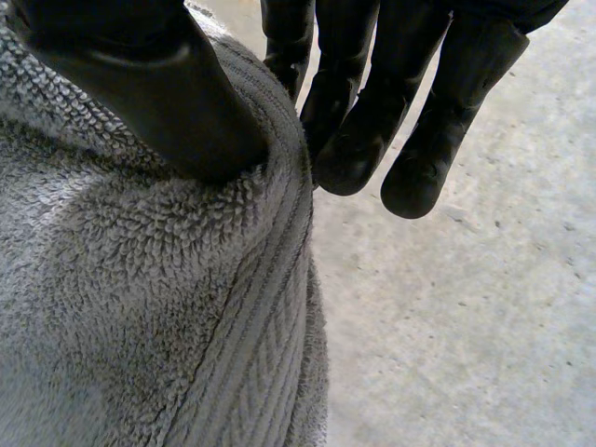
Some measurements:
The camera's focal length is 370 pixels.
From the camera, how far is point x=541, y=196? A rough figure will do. 24 inches
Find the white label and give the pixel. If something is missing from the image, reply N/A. N/A
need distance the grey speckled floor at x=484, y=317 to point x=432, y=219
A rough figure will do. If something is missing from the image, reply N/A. 7 inches
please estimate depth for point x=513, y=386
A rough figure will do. 24 inches
